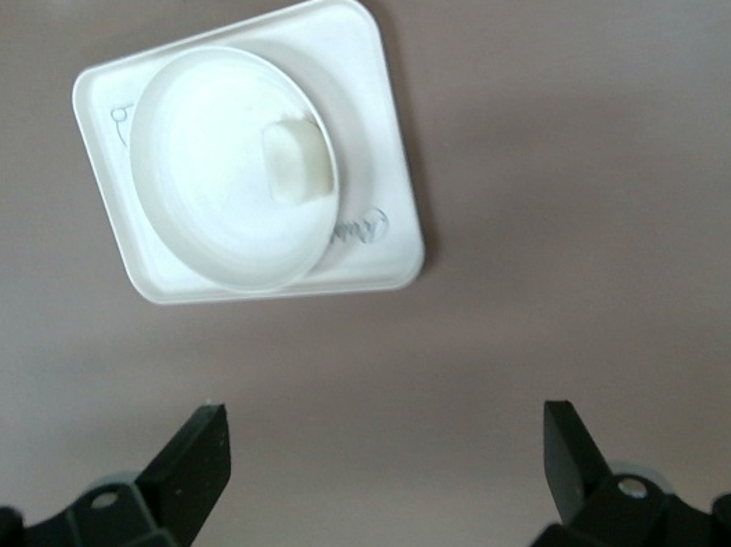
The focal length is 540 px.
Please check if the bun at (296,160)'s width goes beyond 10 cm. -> No
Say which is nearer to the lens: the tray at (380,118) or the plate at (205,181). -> The tray
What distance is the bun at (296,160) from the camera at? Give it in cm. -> ~41.7 cm
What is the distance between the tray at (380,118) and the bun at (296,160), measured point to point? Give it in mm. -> ~77 mm
